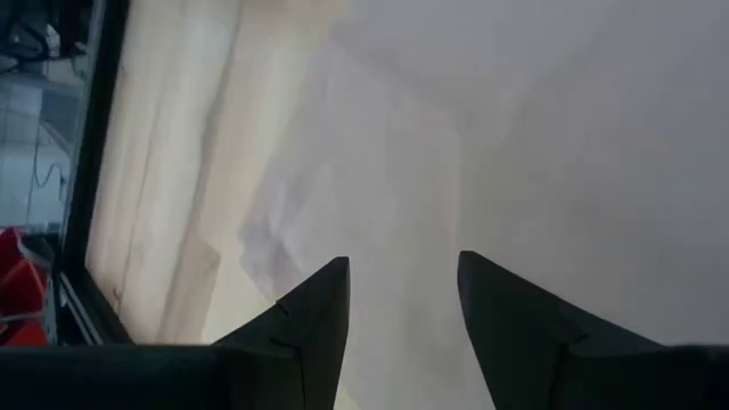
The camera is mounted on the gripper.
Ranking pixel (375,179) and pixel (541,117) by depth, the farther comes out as pixel (375,179).
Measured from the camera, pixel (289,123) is 20.2 cm away.
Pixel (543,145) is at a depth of 12.3 cm.
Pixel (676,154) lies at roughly 10.2 cm from the camera.
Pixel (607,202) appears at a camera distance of 11.1 cm.
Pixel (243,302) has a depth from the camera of 22.8 cm.
